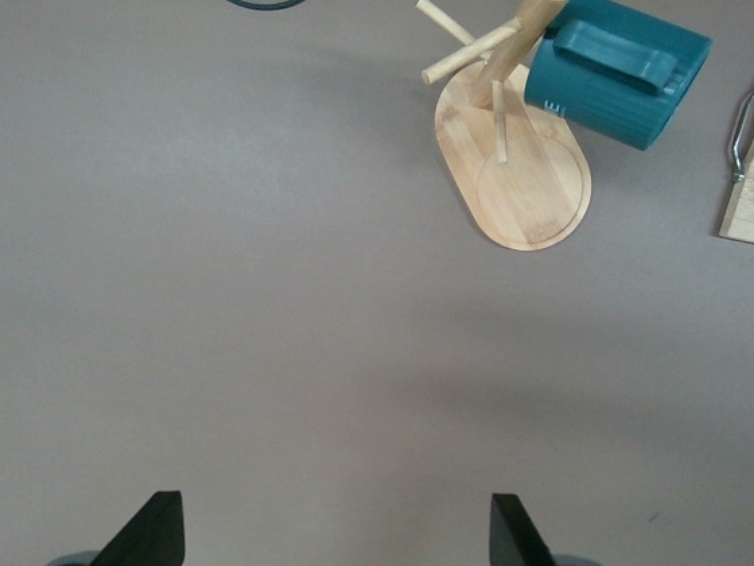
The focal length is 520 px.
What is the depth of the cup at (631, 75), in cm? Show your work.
True size ~ 9.9 cm
Edges: (542, 38), (682, 97)
Size in pixels = sqrt((682 - 542)**2 + (97 - 38)**2) = 152 px
Depth = focal length * true size / size in pixels = 520 * 9.9 / 152 = 33.9 cm
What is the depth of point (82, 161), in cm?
61.0
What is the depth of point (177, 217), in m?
0.619
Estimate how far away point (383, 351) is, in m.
0.641
